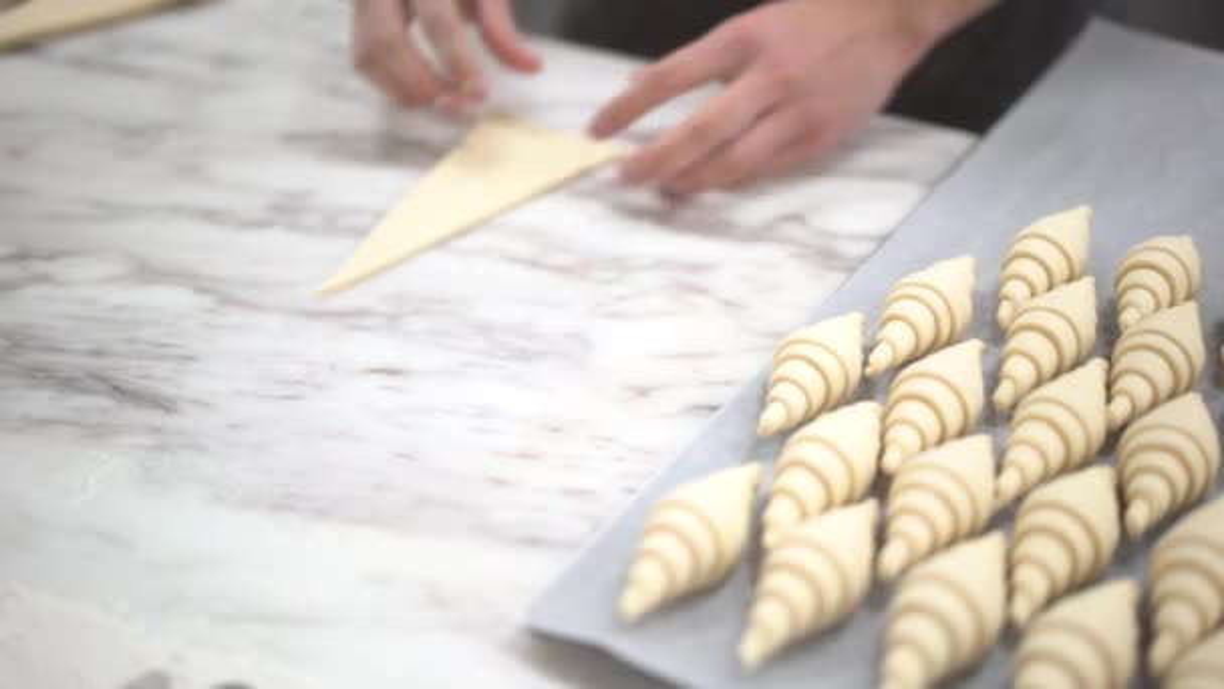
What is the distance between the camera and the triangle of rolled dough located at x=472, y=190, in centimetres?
Estimated at 106.3 cm.

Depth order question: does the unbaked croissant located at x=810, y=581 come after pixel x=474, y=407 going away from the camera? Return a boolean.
False

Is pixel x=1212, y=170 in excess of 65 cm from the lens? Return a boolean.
True

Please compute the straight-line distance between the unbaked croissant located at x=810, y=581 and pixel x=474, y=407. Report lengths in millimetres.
I get 215 mm.

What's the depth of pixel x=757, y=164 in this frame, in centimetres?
About 107.3 cm.

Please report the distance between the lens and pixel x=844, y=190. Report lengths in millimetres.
The depth is 1083 mm.

